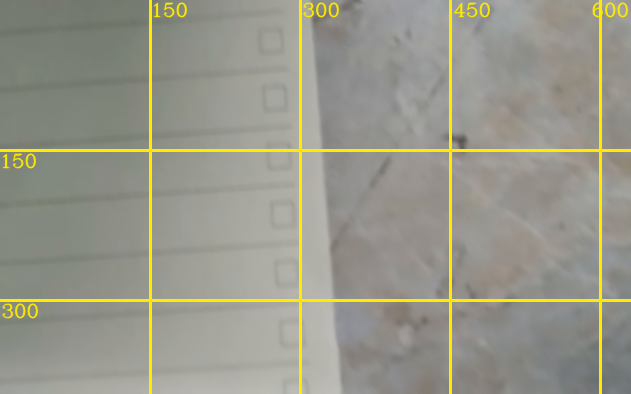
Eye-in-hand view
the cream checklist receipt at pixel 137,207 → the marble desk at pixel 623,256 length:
84mm
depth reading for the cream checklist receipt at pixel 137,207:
90mm
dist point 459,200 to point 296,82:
34mm
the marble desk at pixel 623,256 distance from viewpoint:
108mm
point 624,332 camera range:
107mm
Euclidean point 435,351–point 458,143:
34mm
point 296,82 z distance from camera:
97mm
